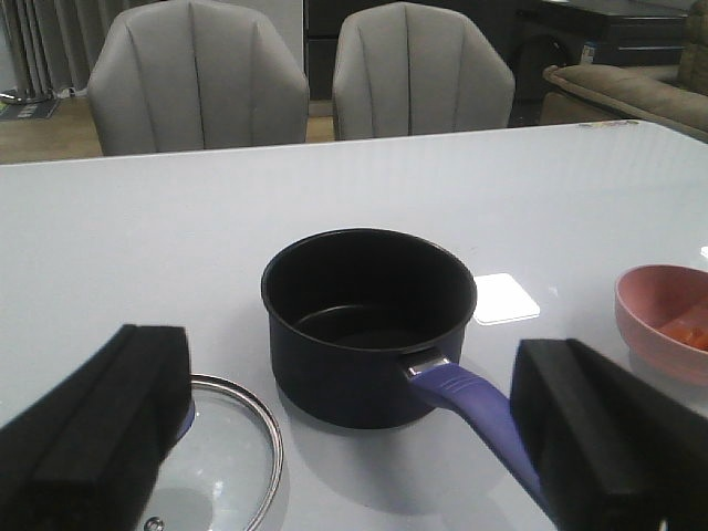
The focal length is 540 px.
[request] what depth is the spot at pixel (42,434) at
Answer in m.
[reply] Estimated at 0.078 m.
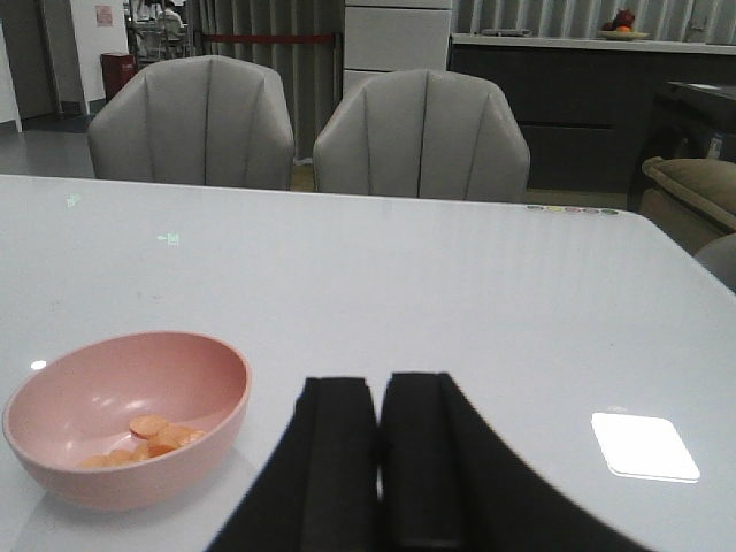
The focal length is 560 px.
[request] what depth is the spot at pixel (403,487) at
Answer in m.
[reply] Estimated at 0.085 m.
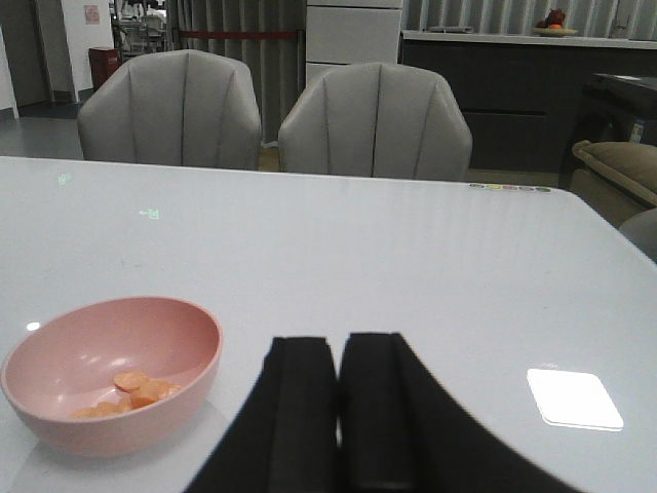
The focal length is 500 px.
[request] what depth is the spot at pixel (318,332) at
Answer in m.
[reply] Estimated at 0.459 m.
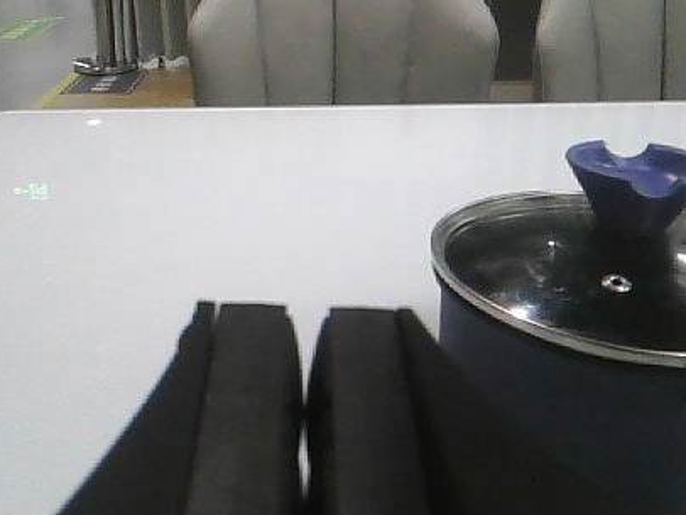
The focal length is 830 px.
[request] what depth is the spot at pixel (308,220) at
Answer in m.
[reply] Estimated at 0.641 m.
